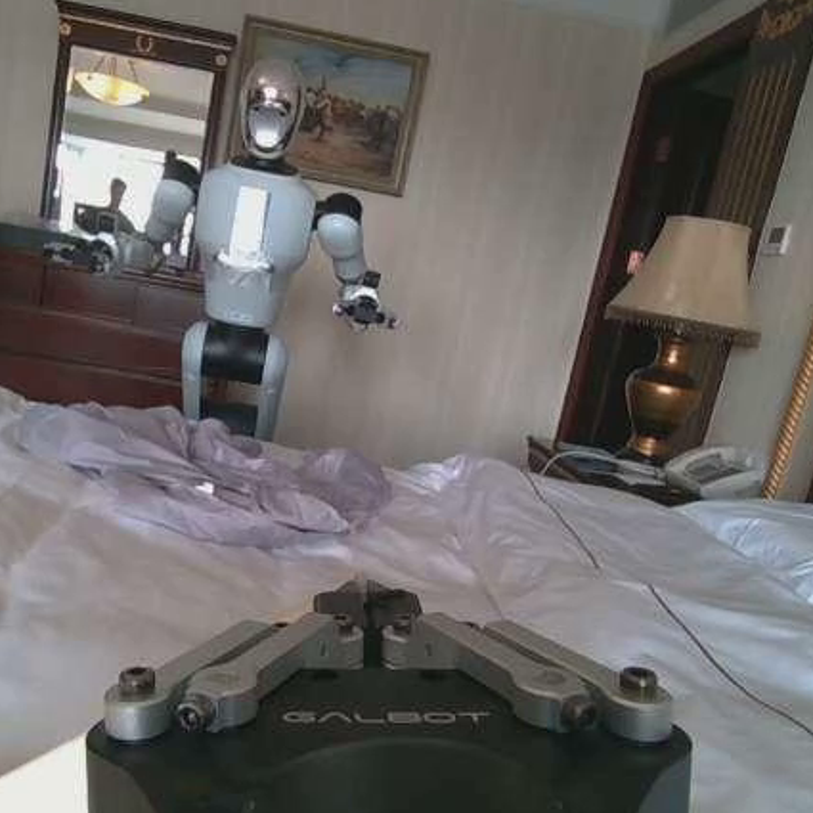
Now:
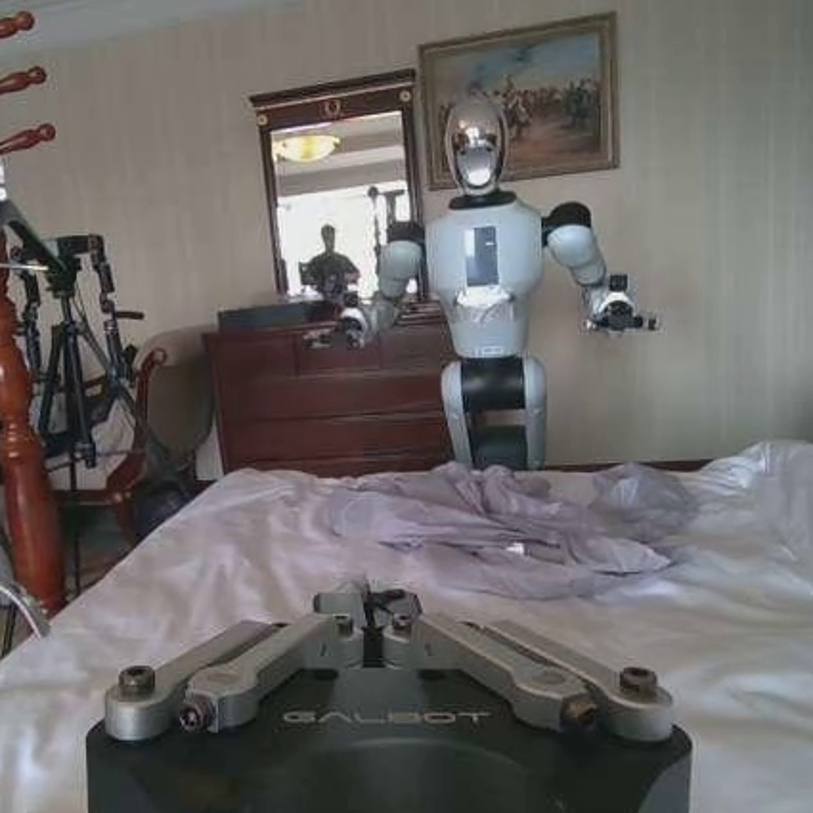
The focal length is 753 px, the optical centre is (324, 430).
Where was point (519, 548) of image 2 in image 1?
[209, 488]
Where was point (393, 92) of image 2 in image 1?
[210, 51]
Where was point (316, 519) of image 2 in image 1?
[5, 432]
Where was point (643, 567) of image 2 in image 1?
[324, 526]
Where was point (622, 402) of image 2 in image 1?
[357, 415]
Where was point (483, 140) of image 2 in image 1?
[278, 103]
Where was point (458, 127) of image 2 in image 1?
[257, 82]
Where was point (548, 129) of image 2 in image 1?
[347, 139]
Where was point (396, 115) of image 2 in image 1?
[209, 80]
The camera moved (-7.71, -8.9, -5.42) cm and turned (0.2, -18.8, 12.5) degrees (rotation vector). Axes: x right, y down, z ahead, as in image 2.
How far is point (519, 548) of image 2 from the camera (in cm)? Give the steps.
Match in image 1: (209, 488)
Lens distortion: small
Corrected for the turn = (209, 488) rotated by (-0.2, 18.8, -12.5) degrees = (472, 488)
Disparity in y = 488 - 548 = -60 px
Pixels from centre = 488 - 430 = 58 px
Depth = (focal length * move down - pixels from centre * move ahead) / disparity = (753 * (-8.9) - 58 * (-5.42)) / (-60) = (-6701.7 - (-314.36)) / (-60) = -6387.34 / (-60) = 106.5 cm
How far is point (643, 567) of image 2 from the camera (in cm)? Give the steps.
Match in image 1: (324, 526)
Lens distortion: small
Corrected for the turn = (324, 526) rotated by (-0.2, 18.8, -12.5) degrees = (601, 504)
Disparity in y = 504 - 567 = -63 px
Pixels from centre = 504 - 430 = 74 px
Depth = (focal length * move down - pixels from centre * move ahead) / disparity = (753 * (-8.9) - 74 * (-5.42)) / (-63) = (-6701.7 - (-401.08)) / (-63) = -6300.62 / (-63) = 100.0 cm
